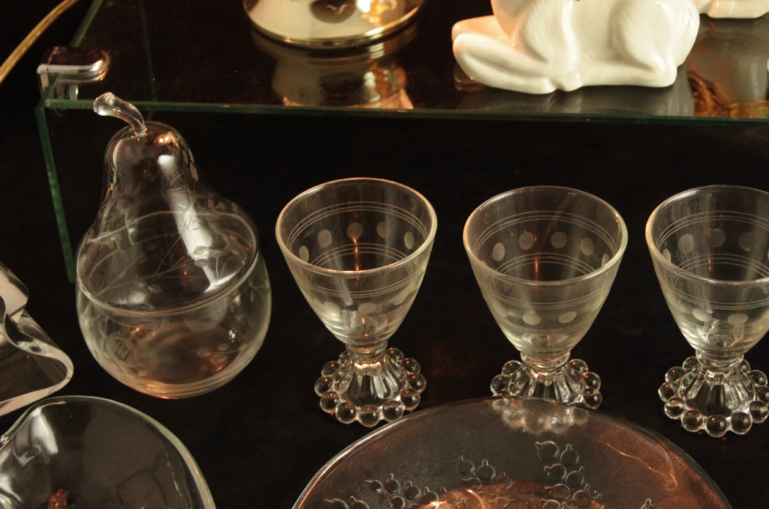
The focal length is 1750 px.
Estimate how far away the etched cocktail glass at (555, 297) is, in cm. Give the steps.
Endpoints: (545, 185), (545, 398)
Actual span ≈ 9.2 cm
Span in pixels = 398 − 185 = 213 px
Depth = focal length × actual span ÷ span in pixels = 1750 × 9.2 ÷ 213 = 75.6 cm
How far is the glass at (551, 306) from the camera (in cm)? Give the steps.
Endpoints: (545, 186), (545, 398)
Actual span ≈ 9.2 cm
Span in pixels = 398 − 186 = 212 px
Depth = focal length × actual span ÷ span in pixels = 1750 × 9.2 ÷ 212 = 75.9 cm
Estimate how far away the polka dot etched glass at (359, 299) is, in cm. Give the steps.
Endpoints: (340, 179), (401, 416)
Actual span ≈ 10.7 cm
Span in pixels = √((401 − 340)² + (416 − 179)²) = 245 px
Depth = focal length × actual span ÷ span in pixels = 1750 × 10.7 ÷ 245 = 76.4 cm
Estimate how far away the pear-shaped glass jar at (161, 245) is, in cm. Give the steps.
Endpoints: (167, 124), (165, 397)
Actual span ≈ 12.1 cm
Span in pixels = √((167 − 165)² + (397 − 124)²) = 273 px
Depth = focal length × actual span ÷ span in pixels = 1750 × 12.1 ÷ 273 = 77.6 cm
